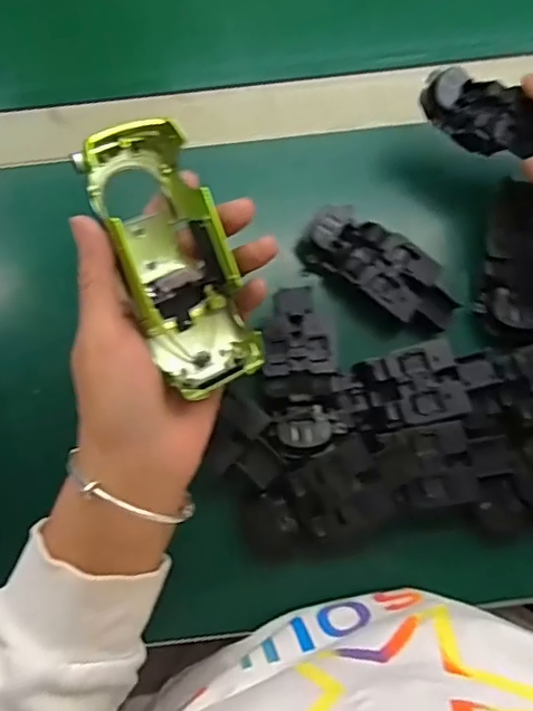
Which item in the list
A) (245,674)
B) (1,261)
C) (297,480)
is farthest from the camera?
(1,261)

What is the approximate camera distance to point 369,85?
43.8 cm

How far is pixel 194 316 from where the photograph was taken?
0.319 metres

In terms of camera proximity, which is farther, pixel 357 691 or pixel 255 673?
pixel 255 673

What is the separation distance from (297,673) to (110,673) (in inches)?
3.51

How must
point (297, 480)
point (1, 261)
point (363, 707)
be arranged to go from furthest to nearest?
1. point (1, 261)
2. point (297, 480)
3. point (363, 707)

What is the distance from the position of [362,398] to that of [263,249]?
4.84 inches

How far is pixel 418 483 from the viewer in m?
0.373

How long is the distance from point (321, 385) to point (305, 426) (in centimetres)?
2.5

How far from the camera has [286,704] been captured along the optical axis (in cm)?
26.9

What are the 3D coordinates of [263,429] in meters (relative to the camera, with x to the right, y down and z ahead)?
(-0.003, 0.041, 0.363)

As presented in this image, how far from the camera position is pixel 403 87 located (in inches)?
17.35

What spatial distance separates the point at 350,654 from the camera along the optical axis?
0.300 m

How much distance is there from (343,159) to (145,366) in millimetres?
258

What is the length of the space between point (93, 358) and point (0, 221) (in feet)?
1.078

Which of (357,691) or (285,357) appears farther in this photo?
(285,357)

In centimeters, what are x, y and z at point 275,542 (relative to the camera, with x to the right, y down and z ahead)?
(0.3, 10.3, 36.5)

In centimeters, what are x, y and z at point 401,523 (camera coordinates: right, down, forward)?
(7.5, 9.4, 38.2)

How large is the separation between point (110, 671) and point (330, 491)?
0.145 meters

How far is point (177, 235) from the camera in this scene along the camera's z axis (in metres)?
0.324

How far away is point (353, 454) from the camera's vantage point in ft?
1.203

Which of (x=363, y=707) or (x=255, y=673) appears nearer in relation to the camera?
(x=363, y=707)

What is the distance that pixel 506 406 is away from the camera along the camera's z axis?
0.390m
